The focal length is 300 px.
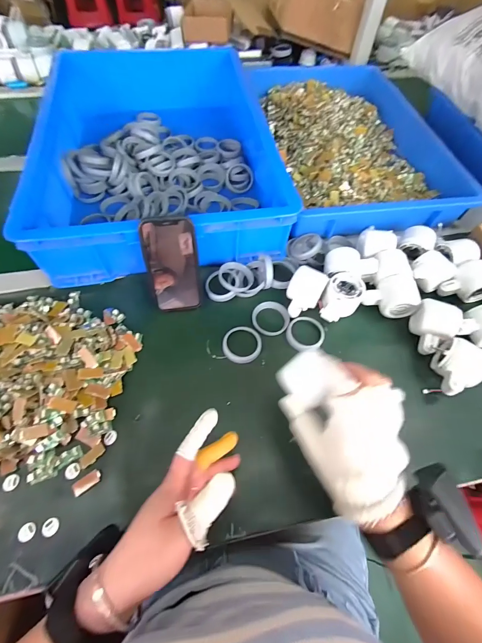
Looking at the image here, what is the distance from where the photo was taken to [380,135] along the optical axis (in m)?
0.75

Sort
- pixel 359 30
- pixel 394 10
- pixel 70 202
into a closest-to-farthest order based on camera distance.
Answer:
pixel 70 202
pixel 359 30
pixel 394 10

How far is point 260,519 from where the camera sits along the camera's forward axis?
35.7cm

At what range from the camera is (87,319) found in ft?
1.58

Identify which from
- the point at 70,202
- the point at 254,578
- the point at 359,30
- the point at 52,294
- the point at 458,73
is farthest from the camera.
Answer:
the point at 359,30

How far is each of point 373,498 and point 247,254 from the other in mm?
393

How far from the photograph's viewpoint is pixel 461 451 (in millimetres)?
403

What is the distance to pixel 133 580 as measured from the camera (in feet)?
0.78

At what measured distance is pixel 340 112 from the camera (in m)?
0.69

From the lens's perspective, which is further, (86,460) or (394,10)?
(394,10)

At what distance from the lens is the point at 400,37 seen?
117.0 centimetres

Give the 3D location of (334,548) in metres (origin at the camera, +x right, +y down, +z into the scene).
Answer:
(0.146, 0.353, 0.464)

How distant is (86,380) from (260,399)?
0.814ft

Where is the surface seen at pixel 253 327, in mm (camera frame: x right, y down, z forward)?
(19, 10, 480)

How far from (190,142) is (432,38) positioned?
70.6 cm

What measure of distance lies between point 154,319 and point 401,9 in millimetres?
1919

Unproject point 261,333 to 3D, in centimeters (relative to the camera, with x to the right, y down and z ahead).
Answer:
(3.3, 1.8, 47.7)

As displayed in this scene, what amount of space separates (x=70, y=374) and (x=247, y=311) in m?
0.28

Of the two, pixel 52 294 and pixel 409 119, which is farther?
pixel 409 119

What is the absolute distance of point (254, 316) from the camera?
488 mm

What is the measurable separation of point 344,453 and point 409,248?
412 millimetres

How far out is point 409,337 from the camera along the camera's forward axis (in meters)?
0.48

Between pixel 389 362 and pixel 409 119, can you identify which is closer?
pixel 389 362
